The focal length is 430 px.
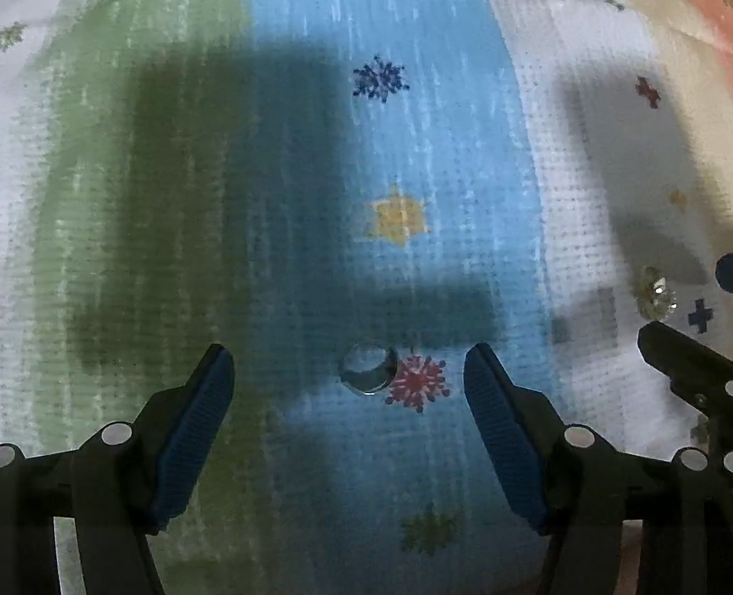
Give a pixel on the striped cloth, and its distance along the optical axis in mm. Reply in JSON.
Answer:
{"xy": [176, 80], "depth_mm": 144}

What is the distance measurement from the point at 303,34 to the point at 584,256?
14.9cm

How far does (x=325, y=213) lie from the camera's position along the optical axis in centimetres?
14.7

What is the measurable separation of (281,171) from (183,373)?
0.259 feet

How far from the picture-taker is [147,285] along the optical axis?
13.4cm

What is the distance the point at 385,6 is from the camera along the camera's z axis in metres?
0.158

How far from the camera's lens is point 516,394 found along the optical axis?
94 millimetres

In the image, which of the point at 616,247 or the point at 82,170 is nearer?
the point at 82,170

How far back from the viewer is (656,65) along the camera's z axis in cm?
17.1

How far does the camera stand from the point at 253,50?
0.149 meters

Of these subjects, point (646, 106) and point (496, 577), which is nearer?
point (496, 577)

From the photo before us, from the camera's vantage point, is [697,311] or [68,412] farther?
[697,311]

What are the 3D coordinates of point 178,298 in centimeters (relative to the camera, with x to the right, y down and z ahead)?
(-6.4, 0.2, 13.6)

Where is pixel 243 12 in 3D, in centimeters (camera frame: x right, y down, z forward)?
(-5.4, -12.3, 15.0)

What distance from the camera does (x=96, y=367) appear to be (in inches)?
5.02

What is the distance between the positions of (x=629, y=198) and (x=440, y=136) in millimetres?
92

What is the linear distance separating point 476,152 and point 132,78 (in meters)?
0.146

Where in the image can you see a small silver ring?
(366, 367)

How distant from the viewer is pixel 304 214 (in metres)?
0.146
